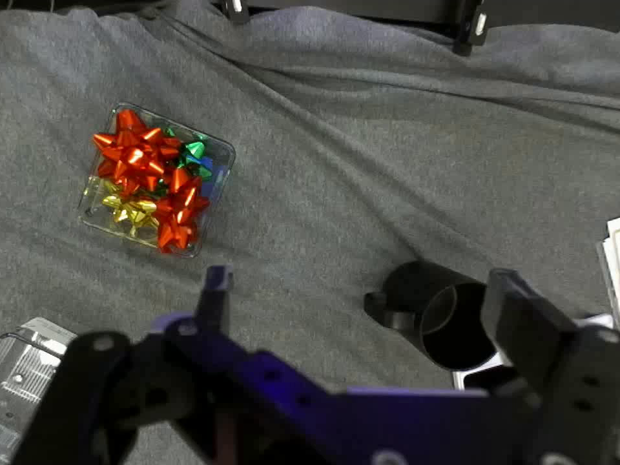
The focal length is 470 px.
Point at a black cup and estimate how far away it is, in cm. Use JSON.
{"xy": [427, 302], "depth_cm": 39.2}
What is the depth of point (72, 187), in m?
0.434
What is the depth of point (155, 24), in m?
0.418
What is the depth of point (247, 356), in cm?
9.7
